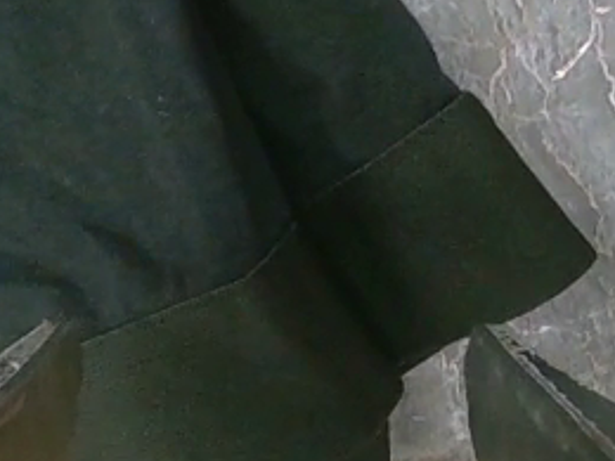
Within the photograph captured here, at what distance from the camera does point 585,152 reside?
200 millimetres

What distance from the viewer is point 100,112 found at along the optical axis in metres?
0.18

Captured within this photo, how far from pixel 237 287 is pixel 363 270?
34 millimetres

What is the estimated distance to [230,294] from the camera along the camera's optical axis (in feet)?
0.54

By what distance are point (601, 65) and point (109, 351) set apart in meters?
0.12

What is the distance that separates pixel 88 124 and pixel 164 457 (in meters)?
0.07

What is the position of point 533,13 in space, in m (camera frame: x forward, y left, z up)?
(0.193, -0.047, 0.045)

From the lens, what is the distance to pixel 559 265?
0.18 meters

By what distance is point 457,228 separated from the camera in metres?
0.18

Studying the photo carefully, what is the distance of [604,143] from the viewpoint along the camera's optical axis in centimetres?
19.9

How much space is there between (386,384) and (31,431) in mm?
81

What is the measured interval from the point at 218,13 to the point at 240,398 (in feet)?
0.24

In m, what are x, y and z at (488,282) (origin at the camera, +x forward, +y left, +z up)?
(0.185, -0.036, -0.010)

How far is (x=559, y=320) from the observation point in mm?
209

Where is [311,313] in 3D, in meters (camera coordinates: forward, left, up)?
(0.171, -0.001, -0.015)

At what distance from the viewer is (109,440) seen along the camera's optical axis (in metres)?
0.18

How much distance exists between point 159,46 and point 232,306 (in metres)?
0.05

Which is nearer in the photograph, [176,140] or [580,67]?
[176,140]

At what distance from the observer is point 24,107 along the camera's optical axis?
18.8cm

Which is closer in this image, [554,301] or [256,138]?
[256,138]
